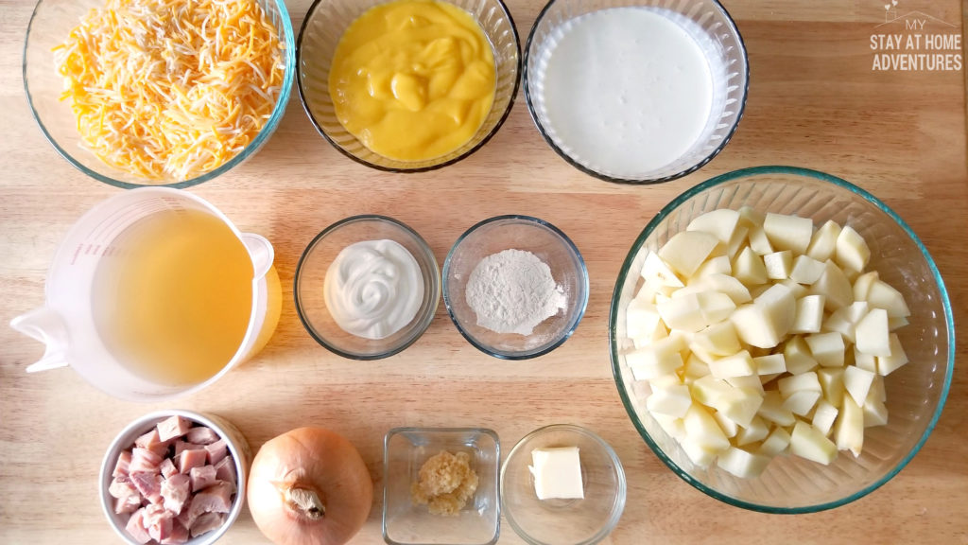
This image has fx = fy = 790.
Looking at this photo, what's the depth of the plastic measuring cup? 517 millimeters
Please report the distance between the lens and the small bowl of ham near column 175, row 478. 535 millimeters
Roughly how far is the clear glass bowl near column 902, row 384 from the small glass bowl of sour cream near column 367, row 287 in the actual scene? 372 millimeters
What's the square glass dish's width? 93 millimeters
